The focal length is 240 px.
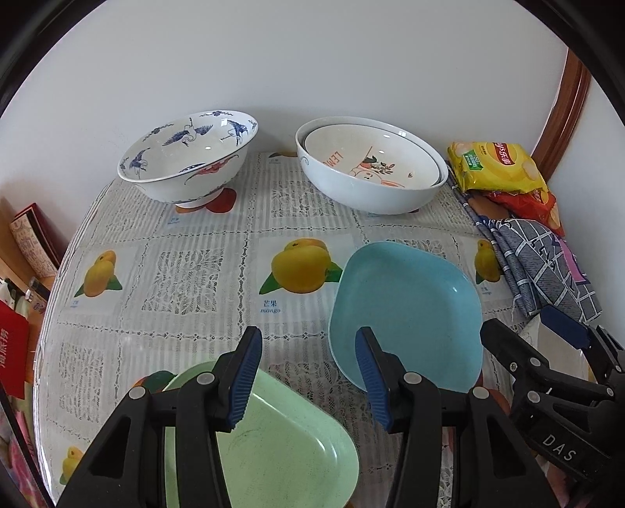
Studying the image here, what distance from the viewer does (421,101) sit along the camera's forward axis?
301mm

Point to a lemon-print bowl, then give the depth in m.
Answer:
(370,160), 0.332 m

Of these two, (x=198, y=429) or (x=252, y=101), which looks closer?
(x=198, y=429)

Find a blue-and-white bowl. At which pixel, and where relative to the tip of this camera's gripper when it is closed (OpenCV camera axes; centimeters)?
[188,156], offset (-17.7, -20.5, 16.3)

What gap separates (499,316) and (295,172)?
331mm

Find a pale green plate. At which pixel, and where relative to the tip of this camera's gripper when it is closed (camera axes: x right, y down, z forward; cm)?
(273, 441), offset (-2.5, 8.6, 0.9)

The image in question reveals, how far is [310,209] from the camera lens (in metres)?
0.280

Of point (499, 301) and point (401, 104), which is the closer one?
point (499, 301)

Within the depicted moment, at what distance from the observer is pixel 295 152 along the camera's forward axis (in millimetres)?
362

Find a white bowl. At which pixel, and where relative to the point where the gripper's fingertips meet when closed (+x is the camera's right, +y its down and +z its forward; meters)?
(370, 188), offset (0.059, -0.115, 0.083)

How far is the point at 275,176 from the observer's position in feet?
1.042

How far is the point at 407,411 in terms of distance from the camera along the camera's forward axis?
0.209 feet

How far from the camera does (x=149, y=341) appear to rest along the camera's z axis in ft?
0.583

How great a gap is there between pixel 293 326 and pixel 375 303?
0.247 feet

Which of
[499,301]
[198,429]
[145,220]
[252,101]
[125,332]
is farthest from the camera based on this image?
[252,101]

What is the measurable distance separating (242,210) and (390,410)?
0.262 meters

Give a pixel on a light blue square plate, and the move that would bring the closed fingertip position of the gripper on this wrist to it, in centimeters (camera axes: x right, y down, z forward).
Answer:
[406, 312], offset (9.1, 0.2, 7.7)

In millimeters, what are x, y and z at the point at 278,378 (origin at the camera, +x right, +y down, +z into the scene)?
(-24, 83, 174)

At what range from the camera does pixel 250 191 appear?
29.5cm

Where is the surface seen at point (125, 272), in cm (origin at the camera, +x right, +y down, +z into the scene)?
(-20.5, 0.1, 21.4)

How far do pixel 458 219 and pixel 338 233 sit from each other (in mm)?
196

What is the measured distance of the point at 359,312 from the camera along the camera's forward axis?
20.2 cm
